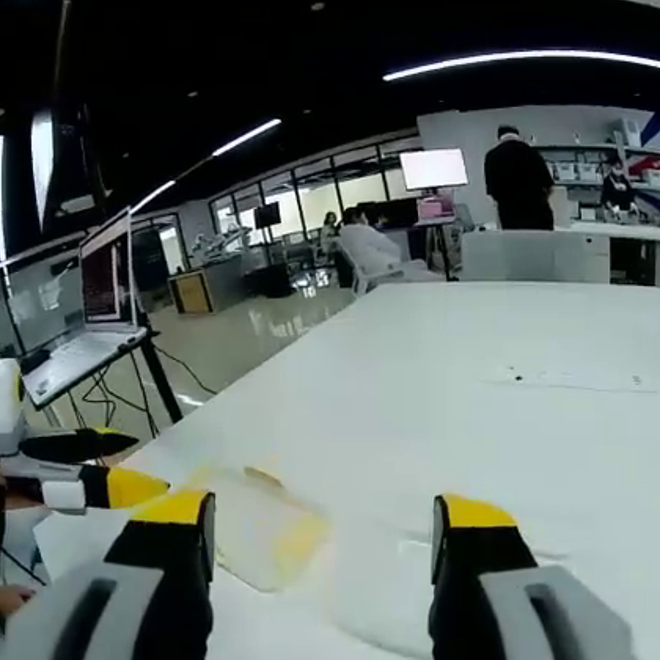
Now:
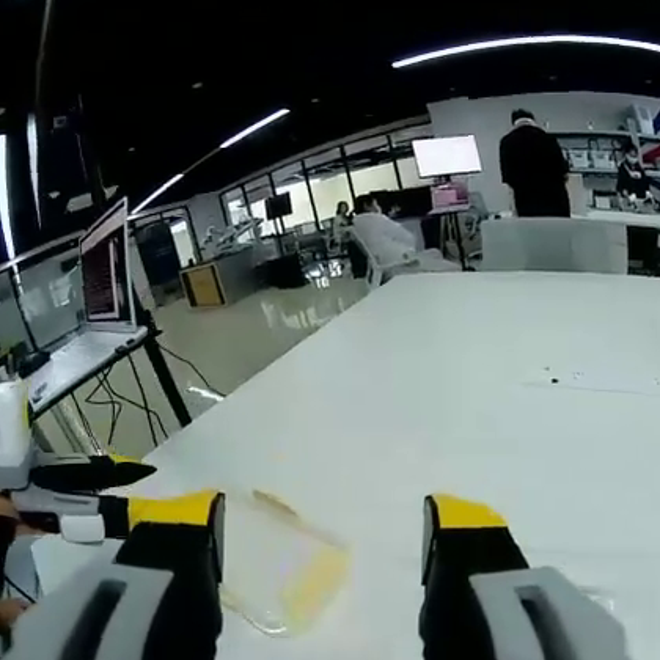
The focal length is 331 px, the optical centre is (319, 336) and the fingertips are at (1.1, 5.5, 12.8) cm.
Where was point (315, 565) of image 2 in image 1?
[301, 530]
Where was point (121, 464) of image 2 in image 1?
[106, 435]
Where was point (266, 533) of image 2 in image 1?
[256, 507]
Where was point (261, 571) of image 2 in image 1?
[252, 537]
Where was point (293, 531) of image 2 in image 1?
[281, 504]
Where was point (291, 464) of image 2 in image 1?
[279, 447]
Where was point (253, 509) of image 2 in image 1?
[244, 486]
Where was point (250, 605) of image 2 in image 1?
[242, 568]
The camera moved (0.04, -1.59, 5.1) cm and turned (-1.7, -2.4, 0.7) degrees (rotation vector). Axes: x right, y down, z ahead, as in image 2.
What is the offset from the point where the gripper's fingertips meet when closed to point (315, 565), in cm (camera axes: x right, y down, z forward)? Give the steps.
Same point in image 1: (301, 530)
Lens distortion: too large to triangulate
Estimated depth ≈ 23.1 cm
Right of the camera ≈ -0.3 cm
Down from the camera ≈ 19.3 cm
From the fingertips = (right, down, depth) - fingertips = (-0.3, 19.3, 23.1) - (1.1, 5.5, 12.8) = (-1.4, 13.8, 10.3) cm
Would closing now pinch that exact spot? no
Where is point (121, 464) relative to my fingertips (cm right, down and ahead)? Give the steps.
Same point in image 1: (106, 435)
Lens distortion: too large to triangulate
Estimated depth ≈ 23.7 cm
Right of the camera ≈ -17.3 cm
Down from the camera ≈ 11.2 cm
From the fingertips = (right, down, depth) - fingertips = (-17.3, 11.2, 23.7) - (1.1, 5.5, 12.8) = (-18.4, 5.7, 10.9) cm
Would closing now pinch that exact spot? no
